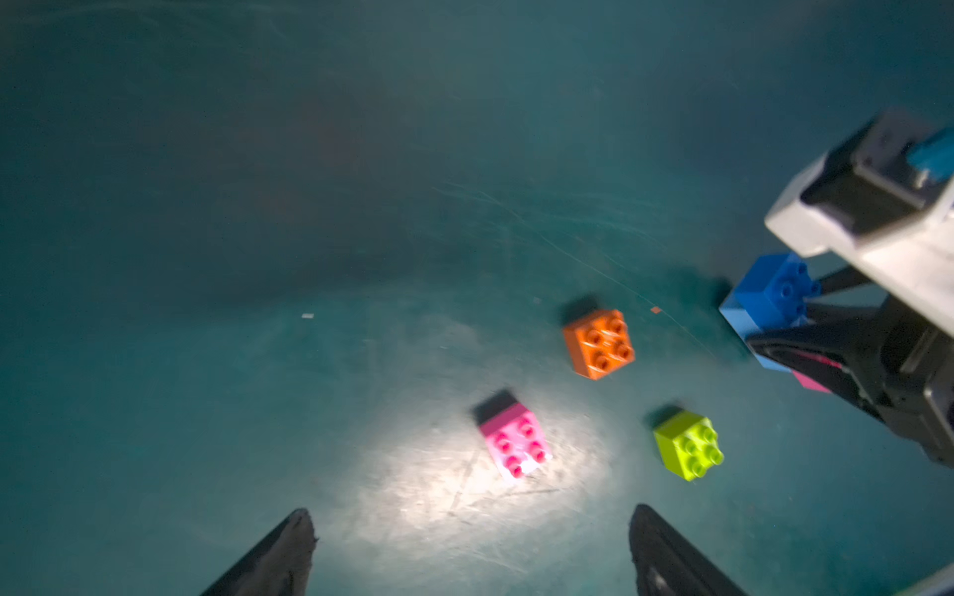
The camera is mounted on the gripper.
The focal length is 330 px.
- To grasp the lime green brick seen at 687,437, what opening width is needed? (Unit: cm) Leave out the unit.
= 3.9
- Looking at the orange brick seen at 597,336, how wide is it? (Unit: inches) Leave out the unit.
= 1.5
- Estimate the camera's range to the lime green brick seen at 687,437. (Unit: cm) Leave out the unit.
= 22.6
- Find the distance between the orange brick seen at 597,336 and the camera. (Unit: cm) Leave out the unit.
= 20.3
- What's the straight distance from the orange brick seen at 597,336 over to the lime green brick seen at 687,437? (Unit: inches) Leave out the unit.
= 3.9
